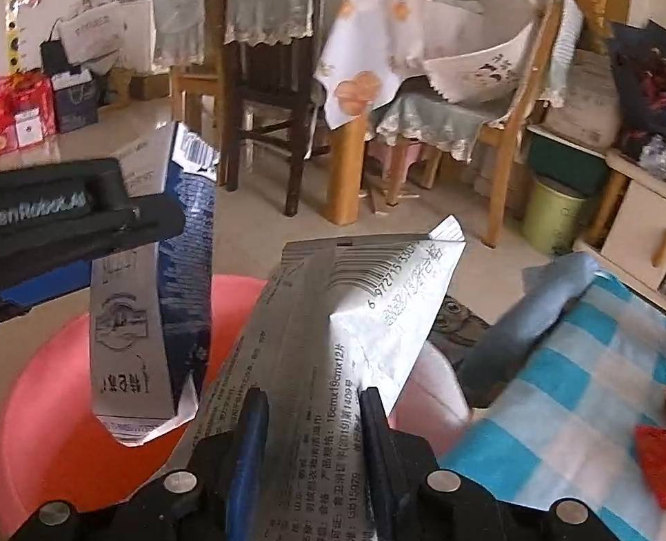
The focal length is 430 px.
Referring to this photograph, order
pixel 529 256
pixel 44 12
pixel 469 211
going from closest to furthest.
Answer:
1. pixel 529 256
2. pixel 469 211
3. pixel 44 12

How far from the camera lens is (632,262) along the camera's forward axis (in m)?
1.139

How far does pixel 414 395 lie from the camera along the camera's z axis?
281 millimetres

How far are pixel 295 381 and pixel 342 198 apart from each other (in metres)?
1.289

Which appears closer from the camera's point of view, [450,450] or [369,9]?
[450,450]

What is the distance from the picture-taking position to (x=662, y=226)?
102.7 cm

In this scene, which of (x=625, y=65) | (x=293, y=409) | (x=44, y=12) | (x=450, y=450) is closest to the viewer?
(x=293, y=409)

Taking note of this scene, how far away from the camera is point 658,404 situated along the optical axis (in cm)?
28.0

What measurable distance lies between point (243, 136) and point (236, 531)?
5.107 ft

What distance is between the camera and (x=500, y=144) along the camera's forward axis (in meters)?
1.235

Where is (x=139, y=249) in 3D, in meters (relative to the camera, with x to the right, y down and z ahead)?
(-0.078, -0.009, 0.159)

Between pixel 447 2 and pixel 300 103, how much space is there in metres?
0.591

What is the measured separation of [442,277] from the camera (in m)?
0.157

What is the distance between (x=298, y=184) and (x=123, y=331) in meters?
1.280

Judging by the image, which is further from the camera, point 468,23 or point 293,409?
point 468,23

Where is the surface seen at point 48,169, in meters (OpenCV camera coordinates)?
(-0.064, -0.024, 0.078)

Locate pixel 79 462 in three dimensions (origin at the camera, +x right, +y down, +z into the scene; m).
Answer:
(-0.162, 0.121, 0.216)

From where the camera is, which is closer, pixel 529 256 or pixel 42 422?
pixel 42 422

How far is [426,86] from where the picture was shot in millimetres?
1322

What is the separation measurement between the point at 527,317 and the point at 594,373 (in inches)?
3.27

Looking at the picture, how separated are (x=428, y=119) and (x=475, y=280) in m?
0.544

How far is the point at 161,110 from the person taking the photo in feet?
8.832

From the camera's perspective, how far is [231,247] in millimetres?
1271
